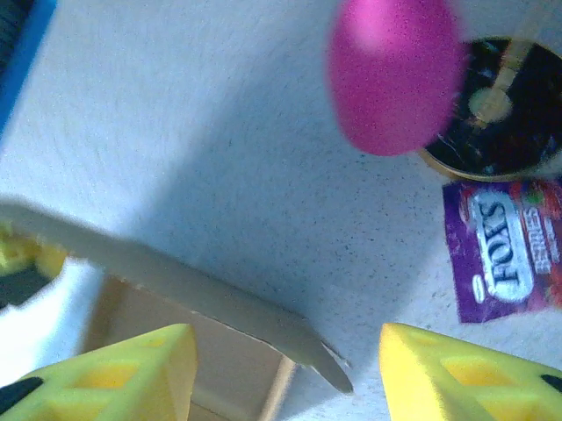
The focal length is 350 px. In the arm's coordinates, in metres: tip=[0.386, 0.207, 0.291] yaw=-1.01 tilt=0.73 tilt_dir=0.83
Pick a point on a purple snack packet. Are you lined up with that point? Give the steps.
Purple snack packet: pixel (502, 225)
Spot straight below the gripper: (350, 308)
Gap right in the image ≈ 0.141 m
Gap up in the image ≈ 0.072 m
Image right, in the arm's axes = (cos(yaw), sin(yaw)) = (cos(-1.01), sin(-1.01)) = (0.532, -0.847)
Image up, in the arm's axes = (-sin(yaw), cos(yaw)) = (0.847, 0.532)
Move = gap right × image right + gap up × image up = 0.141 × (0.532, -0.847) + 0.072 × (0.847, 0.532) = (0.136, -0.081) m
New position = tip + move = (0.386, 0.207) + (0.136, -0.081) = (0.522, 0.126) m
Length of the move = √(0.136² + (-0.081)²) = 0.158 m
Lined up (within 0.02 m)? 0.158 ≥ 0.02, so no
